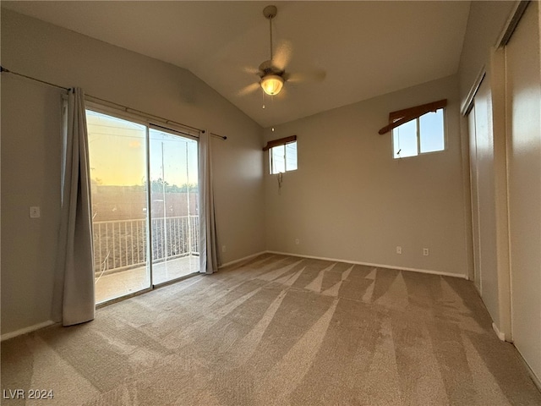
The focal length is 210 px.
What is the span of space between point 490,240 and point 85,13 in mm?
4715

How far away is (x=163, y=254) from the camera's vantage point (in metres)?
3.89

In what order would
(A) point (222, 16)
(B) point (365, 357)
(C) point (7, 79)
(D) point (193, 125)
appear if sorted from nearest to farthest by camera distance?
1. (B) point (365, 357)
2. (C) point (7, 79)
3. (A) point (222, 16)
4. (D) point (193, 125)

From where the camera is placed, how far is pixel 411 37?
8.92 feet

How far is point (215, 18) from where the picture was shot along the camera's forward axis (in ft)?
8.46

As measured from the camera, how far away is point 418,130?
140 inches

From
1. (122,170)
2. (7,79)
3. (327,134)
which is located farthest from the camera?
(327,134)

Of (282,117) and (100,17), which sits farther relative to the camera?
(282,117)

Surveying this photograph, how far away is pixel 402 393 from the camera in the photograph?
1.32 m

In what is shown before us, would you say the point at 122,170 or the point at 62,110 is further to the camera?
the point at 122,170

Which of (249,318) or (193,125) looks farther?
(193,125)

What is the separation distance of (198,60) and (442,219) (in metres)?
4.56

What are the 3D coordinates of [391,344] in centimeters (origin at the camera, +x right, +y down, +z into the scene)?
(101, 118, 178)

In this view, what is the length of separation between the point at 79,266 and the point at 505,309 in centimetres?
407

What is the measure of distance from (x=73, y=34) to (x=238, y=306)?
12.0ft

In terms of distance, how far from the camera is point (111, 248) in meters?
3.41

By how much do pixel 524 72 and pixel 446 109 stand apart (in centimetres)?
219

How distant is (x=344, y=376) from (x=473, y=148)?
118 inches

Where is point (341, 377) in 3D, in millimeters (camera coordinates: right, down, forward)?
(480, 1186, 1452)

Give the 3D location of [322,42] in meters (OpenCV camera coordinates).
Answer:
(0.70, -2.16, 2.88)

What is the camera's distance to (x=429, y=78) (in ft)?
11.1

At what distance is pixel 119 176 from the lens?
3.06m

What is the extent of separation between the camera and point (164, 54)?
3.10 m
